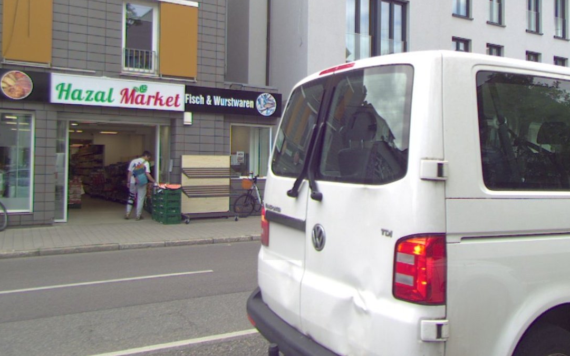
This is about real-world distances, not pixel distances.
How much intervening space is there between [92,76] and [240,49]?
245 inches

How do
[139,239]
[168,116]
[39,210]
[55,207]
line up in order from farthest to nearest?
[168,116]
[55,207]
[39,210]
[139,239]

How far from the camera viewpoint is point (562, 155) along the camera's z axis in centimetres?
408

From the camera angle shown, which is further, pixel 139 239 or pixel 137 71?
pixel 137 71

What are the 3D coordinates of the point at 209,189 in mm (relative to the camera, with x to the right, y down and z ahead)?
(-1866, 256, 13122)

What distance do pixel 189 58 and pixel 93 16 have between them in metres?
2.38

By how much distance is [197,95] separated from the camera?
13.6m

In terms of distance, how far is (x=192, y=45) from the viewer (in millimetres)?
13558

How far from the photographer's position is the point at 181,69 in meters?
13.5

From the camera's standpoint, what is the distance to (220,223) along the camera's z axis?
38.7 feet

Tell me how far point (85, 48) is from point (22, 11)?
4.67 feet

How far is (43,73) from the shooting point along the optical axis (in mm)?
12077

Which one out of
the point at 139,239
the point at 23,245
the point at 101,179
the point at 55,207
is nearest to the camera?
the point at 23,245

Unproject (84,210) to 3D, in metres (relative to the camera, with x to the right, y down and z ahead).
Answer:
(-5.06, 0.78, 13.71)

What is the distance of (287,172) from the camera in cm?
292

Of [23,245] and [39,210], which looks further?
[39,210]

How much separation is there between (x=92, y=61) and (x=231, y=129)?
5.09 meters

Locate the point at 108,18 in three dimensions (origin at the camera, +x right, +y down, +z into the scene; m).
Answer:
(-4.21, -3.71, 12.70)

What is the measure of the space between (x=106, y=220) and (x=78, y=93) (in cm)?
288

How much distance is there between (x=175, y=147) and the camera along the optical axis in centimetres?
1351

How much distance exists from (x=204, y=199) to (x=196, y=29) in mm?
4278

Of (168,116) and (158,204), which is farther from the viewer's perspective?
(168,116)

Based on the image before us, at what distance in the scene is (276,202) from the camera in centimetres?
307
